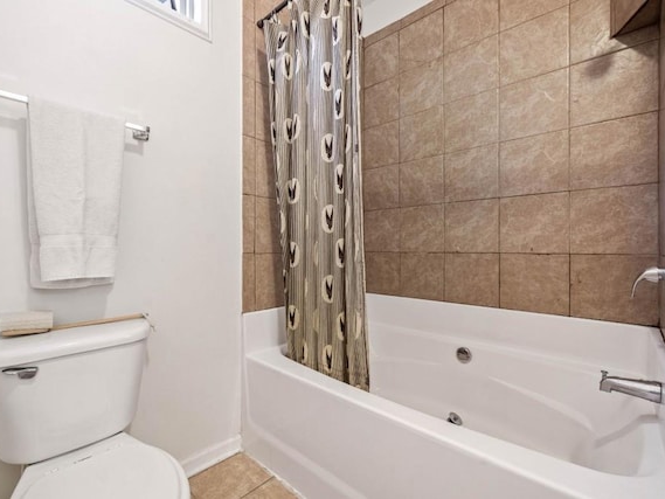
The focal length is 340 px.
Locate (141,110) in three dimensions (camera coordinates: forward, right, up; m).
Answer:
(1.32, -0.75, 0.55)

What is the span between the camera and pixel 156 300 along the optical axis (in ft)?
4.49

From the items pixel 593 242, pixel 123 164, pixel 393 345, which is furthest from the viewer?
pixel 393 345

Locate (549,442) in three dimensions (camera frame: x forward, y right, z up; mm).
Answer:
(1402, 870, -774)

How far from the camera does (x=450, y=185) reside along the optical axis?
1918 millimetres

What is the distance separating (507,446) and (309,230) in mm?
1012

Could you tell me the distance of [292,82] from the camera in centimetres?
157

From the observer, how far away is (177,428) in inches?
57.3

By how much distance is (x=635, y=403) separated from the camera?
1.23m

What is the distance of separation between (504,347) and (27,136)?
2105 millimetres

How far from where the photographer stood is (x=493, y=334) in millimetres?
1758

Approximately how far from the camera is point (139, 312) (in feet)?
4.32

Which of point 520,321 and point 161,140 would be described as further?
point 520,321

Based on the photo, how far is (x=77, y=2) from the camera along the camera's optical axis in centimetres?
115

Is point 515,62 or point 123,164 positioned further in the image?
point 515,62

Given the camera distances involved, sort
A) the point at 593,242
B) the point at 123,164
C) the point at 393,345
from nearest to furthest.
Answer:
the point at 123,164, the point at 593,242, the point at 393,345

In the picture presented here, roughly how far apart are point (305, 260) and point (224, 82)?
3.00 ft

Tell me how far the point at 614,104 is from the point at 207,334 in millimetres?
2012

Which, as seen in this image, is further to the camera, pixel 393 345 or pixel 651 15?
pixel 393 345

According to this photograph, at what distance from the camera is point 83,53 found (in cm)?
117

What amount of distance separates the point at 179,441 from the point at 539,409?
1550mm

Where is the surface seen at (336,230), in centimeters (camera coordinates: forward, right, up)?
(140, 1, 8)

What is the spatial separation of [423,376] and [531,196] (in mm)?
1058
